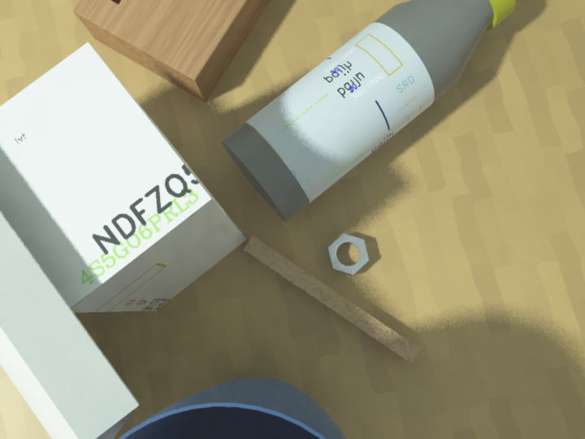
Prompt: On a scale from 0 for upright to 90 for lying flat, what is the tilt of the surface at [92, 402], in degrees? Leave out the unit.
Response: 63

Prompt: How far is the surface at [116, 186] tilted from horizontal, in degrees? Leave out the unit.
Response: 0

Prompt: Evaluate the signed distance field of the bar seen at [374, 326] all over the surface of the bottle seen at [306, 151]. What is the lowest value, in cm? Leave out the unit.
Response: 1.6

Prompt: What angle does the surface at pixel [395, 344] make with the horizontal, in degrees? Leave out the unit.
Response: 1

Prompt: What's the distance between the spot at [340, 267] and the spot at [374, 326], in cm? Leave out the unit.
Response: 3.5

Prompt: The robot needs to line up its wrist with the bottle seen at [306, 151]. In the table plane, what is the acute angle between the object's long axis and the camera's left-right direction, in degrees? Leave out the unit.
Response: 39

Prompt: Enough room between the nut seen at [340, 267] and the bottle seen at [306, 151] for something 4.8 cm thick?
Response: no

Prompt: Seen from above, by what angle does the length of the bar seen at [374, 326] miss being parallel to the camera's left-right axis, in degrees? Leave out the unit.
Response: 34

